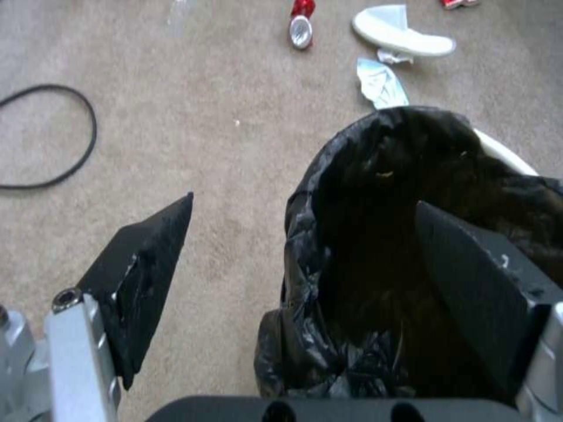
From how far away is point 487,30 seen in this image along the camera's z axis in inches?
34.56

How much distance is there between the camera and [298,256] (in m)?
0.191

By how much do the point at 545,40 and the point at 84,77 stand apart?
129.6cm

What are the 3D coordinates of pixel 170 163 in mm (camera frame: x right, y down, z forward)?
(-207, -66, 537)

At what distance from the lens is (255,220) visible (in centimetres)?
51.3

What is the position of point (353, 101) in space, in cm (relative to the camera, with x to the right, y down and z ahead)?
(17.1, -19.2, 67.0)

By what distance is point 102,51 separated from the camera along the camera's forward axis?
633 mm

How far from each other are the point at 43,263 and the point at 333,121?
22.10 inches

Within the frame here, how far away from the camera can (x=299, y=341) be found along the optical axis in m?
0.170

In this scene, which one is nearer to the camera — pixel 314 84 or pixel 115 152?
pixel 115 152

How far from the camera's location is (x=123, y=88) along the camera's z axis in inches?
23.48

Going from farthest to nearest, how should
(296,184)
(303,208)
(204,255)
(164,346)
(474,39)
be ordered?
(474,39), (296,184), (204,255), (164,346), (303,208)

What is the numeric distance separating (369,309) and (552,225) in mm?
243

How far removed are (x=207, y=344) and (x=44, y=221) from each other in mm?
310

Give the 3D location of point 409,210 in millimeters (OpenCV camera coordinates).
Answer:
(146, 0, 323)

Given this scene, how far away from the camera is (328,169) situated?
0.241 metres

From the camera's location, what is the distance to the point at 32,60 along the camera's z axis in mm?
597

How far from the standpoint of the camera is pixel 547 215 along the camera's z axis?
0.774 feet

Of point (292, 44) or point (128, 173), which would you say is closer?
point (128, 173)

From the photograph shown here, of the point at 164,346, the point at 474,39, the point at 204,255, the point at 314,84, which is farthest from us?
the point at 474,39

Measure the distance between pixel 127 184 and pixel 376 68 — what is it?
580 mm

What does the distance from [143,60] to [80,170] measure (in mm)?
244
